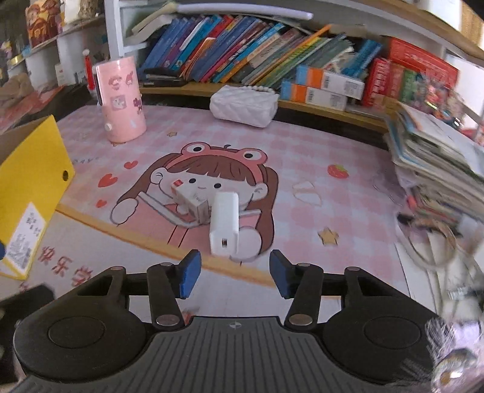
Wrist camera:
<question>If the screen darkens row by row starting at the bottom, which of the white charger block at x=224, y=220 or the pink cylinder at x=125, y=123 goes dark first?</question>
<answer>the white charger block</answer>
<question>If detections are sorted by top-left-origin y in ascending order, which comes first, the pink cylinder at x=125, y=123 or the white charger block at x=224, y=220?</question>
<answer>the pink cylinder</answer>
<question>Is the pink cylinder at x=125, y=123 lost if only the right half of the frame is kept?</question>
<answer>yes</answer>
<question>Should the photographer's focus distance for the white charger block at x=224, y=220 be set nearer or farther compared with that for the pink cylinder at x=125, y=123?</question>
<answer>nearer</answer>
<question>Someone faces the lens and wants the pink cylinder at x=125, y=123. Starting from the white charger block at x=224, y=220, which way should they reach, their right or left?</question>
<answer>right</answer>
